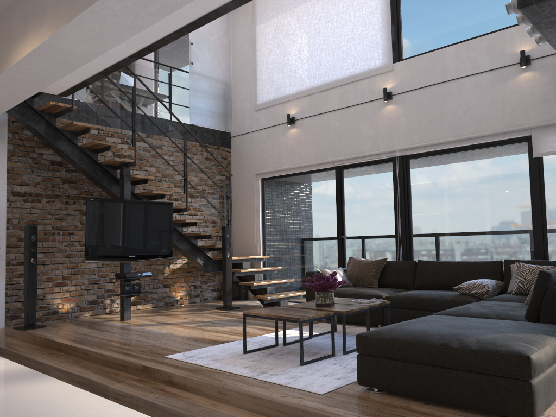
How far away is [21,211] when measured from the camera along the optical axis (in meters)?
6.00

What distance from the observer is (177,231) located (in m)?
7.08

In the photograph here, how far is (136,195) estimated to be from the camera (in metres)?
6.61

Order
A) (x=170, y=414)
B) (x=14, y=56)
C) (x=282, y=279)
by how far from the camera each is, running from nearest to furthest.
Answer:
(x=170, y=414), (x=14, y=56), (x=282, y=279)

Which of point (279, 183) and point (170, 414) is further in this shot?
point (279, 183)

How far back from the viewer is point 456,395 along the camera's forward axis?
8.27 ft

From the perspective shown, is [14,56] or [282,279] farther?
[282,279]

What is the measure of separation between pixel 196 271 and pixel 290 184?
2.11m

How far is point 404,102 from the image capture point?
249 inches

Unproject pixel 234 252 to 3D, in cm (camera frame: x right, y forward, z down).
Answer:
(-76, 848, 64)

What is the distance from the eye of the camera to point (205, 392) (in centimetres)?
320

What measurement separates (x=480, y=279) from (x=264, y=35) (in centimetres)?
535

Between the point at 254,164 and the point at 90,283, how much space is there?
3250mm

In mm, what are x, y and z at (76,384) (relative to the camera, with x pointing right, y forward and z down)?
(-1612, 3858, 1353)

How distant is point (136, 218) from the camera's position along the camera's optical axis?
6.09 metres

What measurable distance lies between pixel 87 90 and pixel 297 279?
403 cm

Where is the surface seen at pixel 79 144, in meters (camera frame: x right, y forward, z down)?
(-2.72, 6.58, -0.97)

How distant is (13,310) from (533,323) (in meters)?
5.61

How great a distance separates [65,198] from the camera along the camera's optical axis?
6.41m

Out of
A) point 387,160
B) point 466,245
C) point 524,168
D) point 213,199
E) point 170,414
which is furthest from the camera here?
point 213,199

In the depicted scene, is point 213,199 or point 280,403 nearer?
point 280,403

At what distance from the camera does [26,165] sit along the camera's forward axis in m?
6.07

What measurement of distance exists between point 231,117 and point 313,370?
6.03m
